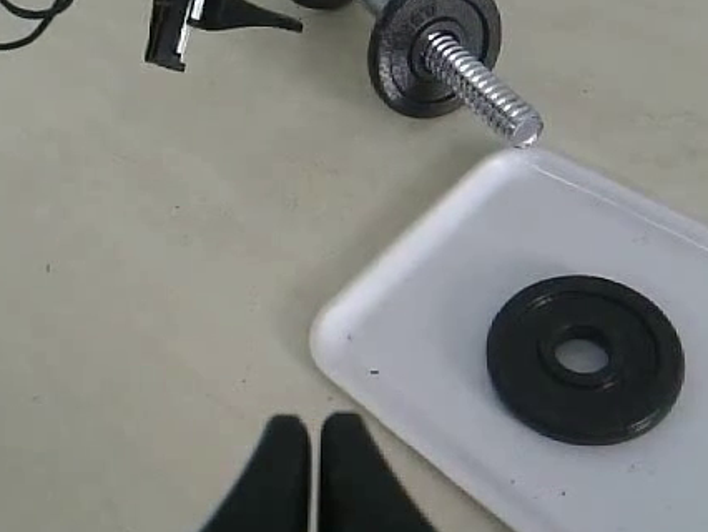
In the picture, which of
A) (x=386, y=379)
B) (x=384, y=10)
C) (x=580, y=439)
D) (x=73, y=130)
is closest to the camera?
(x=580, y=439)

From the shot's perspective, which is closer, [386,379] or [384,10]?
[386,379]

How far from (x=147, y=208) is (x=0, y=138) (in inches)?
6.47

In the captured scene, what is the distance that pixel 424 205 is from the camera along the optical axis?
0.510 meters

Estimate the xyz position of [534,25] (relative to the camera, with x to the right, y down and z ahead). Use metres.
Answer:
(0.130, -0.173, 0.594)

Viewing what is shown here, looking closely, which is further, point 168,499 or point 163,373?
point 163,373

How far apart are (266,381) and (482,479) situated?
12.8cm

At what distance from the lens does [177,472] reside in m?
0.427

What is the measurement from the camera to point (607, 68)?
55.4 cm

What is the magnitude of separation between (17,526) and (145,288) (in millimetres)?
154

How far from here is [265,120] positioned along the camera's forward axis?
586 mm

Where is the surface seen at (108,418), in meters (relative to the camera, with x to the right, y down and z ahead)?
(-0.137, 0.085, 0.455)

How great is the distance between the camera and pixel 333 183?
21.07 inches

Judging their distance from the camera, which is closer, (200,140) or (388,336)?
(388,336)

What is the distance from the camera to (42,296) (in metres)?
0.519

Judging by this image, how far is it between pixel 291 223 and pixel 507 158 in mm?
141

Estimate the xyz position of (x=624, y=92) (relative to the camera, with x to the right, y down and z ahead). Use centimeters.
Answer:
(17.4, -11.3, 53.8)

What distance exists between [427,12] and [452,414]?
24.5 centimetres

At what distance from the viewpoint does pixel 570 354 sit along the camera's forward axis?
426 mm

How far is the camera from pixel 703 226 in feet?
1.504

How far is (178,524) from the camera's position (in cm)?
40.9

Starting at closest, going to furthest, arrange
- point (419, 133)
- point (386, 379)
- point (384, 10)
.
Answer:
1. point (386, 379)
2. point (384, 10)
3. point (419, 133)

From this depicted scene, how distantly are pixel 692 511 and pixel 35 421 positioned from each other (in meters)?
0.342
